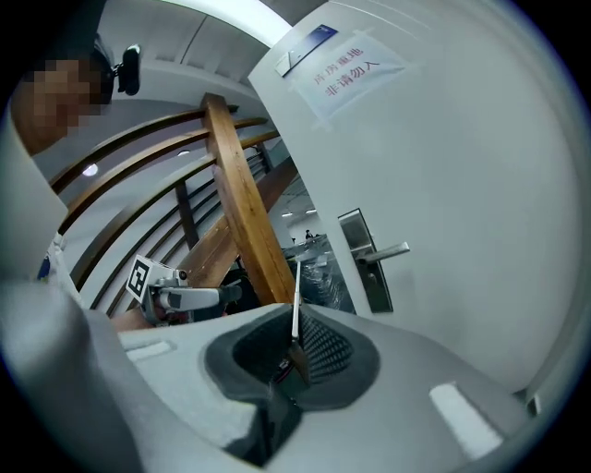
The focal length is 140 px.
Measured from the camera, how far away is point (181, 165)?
157.9cm

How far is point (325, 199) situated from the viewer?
1.329 ft

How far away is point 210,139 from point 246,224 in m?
0.550

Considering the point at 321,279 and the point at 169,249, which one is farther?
the point at 169,249

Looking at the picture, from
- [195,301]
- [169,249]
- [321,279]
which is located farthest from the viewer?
[169,249]

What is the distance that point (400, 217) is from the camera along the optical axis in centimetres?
29.0

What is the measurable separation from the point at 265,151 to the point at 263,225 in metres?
3.005

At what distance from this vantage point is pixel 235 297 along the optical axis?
210mm

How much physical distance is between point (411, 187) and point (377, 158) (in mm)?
107

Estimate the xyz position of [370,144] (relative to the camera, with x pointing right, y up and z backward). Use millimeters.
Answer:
(186, 229, -286)

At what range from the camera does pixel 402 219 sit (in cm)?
28.8

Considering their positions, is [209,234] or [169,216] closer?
[209,234]

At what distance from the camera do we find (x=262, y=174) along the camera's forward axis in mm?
2862

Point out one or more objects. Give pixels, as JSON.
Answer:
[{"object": "paper notice", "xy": [347, 74]}]

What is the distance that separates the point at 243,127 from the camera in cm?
86.0

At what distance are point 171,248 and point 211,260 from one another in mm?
1339

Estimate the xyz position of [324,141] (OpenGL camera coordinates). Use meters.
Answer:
(0.083, 0.276, -0.357)

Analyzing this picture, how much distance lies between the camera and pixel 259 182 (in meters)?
0.877
